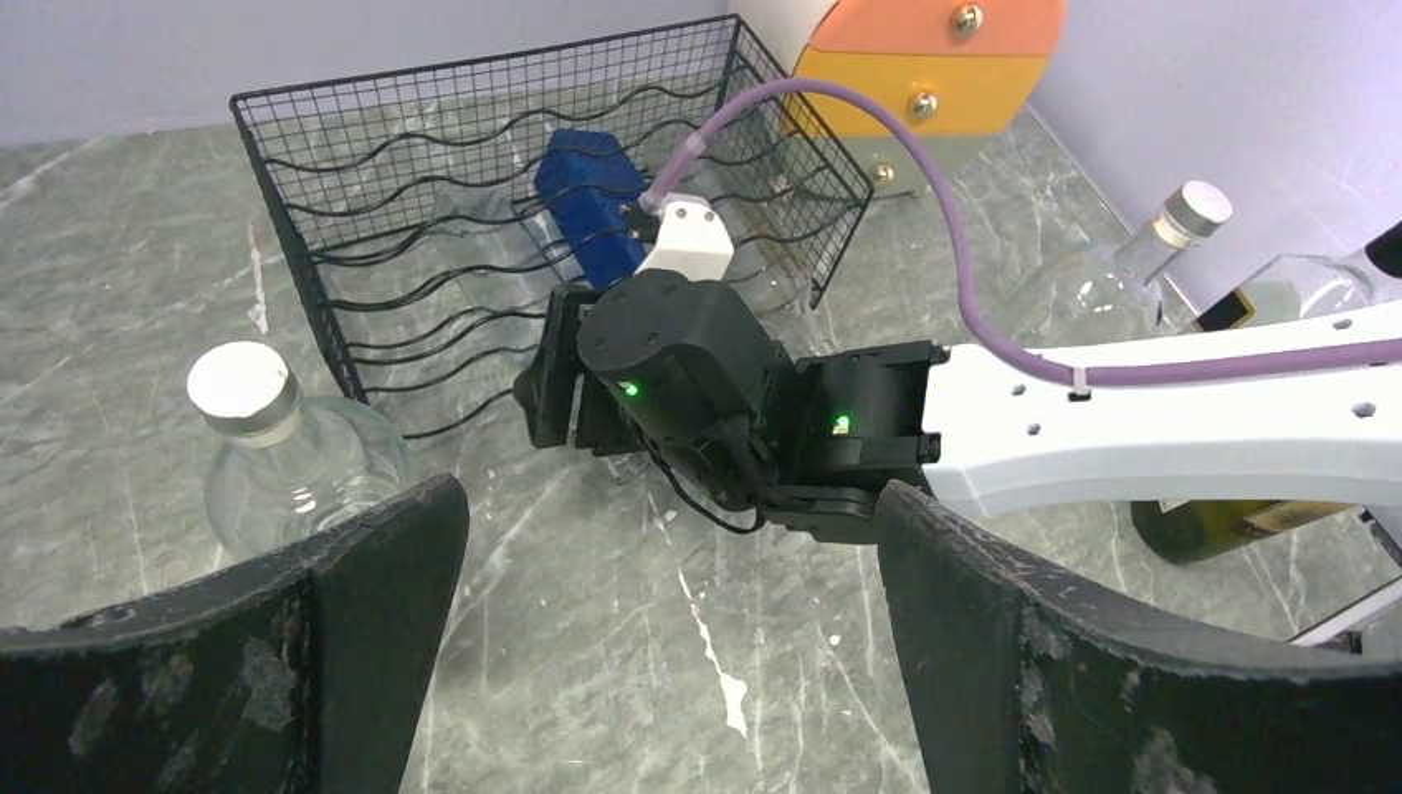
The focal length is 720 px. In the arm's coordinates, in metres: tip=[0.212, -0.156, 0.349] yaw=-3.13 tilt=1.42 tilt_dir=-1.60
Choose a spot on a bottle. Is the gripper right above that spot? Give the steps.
Bottle: pixel (308, 463)
Spot straight below the gripper: (574, 705)
Gap right in the picture ≈ -0.131 m
Gap up in the picture ≈ 0.071 m
Picture right, in the arm's axes = (cos(yaw), sin(yaw)) = (cos(-3.13), sin(-3.13)) = (-1.000, -0.012)
Picture up, in the arm's axes = (-sin(yaw), cos(yaw)) = (0.012, -1.000)
Move = gap right × picture right + gap up × picture up = -0.131 × (-1.000, -0.012) + 0.071 × (0.012, -1.000) = (0.132, -0.069) m
New position = tip + move = (0.212, -0.156) + (0.132, -0.069) = (0.344, -0.225) m
Distance to move = √(0.132² + (-0.069)²) = 0.149 m
Lined up (within 0.02 m)? 0.149 ≥ 0.02, so no
